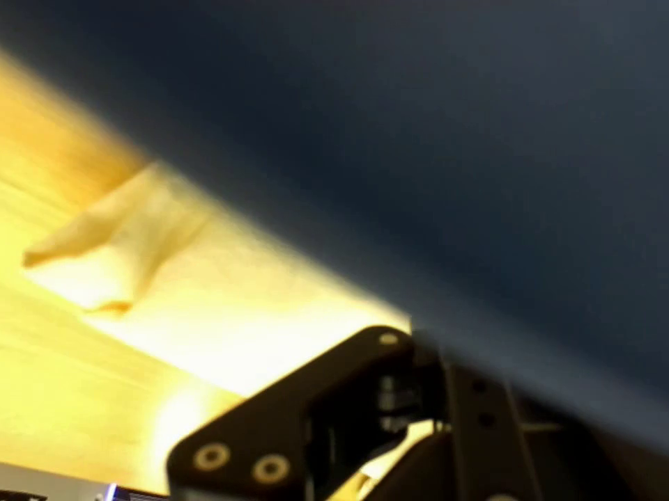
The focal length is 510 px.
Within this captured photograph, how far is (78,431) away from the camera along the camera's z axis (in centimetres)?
24.5

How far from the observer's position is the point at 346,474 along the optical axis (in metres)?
0.106

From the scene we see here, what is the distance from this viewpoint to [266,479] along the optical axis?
85 mm

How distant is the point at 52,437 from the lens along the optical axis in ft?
0.811

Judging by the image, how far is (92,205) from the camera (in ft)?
0.497

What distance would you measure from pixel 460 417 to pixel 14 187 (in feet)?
0.433

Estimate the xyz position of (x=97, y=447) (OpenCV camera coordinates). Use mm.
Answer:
(-114, 96, 259)

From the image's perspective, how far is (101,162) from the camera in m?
0.143

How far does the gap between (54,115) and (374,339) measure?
0.313ft

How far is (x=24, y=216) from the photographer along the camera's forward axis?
154 millimetres

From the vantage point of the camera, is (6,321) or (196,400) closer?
(6,321)

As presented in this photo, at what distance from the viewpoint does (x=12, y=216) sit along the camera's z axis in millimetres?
154

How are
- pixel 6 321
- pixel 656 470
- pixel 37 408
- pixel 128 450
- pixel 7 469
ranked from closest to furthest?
pixel 656 470, pixel 6 321, pixel 37 408, pixel 128 450, pixel 7 469

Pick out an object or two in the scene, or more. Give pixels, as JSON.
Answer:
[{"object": "bright cloth", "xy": [246, 293]}]

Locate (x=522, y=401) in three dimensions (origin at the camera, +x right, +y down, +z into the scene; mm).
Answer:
(38, 31, 102)

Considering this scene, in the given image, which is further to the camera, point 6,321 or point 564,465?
point 6,321

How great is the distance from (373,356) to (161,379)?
0.457 feet

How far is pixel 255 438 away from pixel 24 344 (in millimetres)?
145
